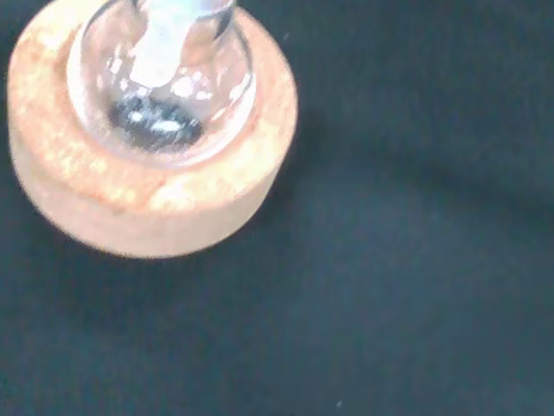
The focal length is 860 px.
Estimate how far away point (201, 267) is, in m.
0.252
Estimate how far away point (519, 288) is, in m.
0.287
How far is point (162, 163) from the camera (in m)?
0.230
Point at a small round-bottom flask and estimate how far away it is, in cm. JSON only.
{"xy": [160, 66], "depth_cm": 22.3}
